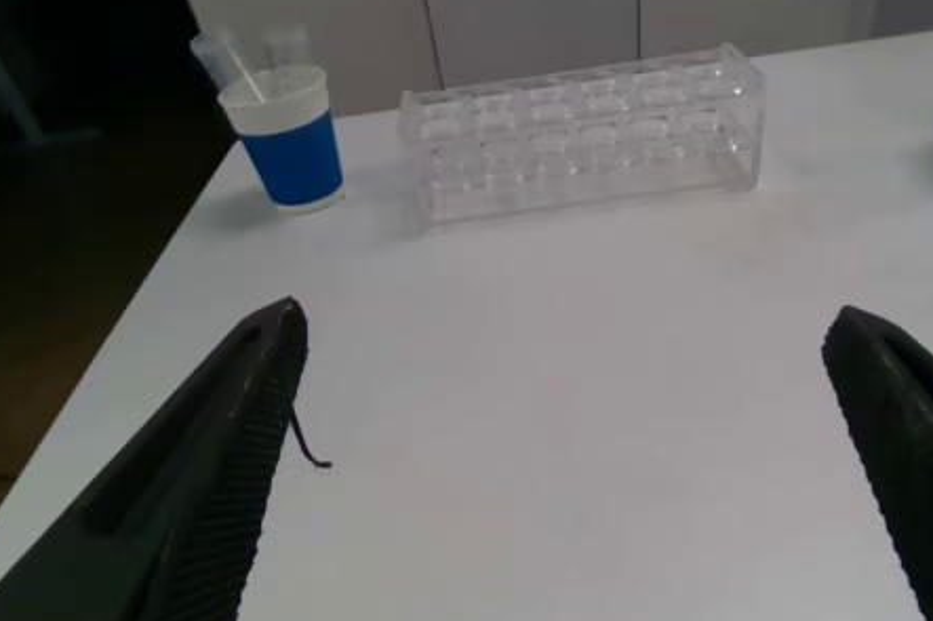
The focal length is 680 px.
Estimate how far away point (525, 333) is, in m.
0.38
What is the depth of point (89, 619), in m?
0.06
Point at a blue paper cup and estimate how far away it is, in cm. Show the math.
Position in the image: (283, 110)
Endpoints: (270, 73), (293, 212)
Size in pixels = sqrt((293 - 270)**2 + (212 - 73)**2) = 141 px
Real size ~ 10.1 cm
Distance = focal length * real size / size in pixels = 680 * 10.1 / 141 = 48.7 cm
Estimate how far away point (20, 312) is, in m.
2.01
